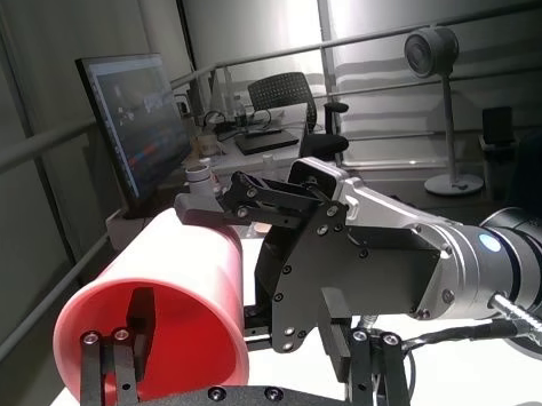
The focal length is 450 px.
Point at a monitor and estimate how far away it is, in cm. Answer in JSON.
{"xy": [127, 88], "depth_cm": 121.0}
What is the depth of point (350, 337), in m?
0.150
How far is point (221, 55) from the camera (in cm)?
335.1
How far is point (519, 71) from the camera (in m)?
2.763
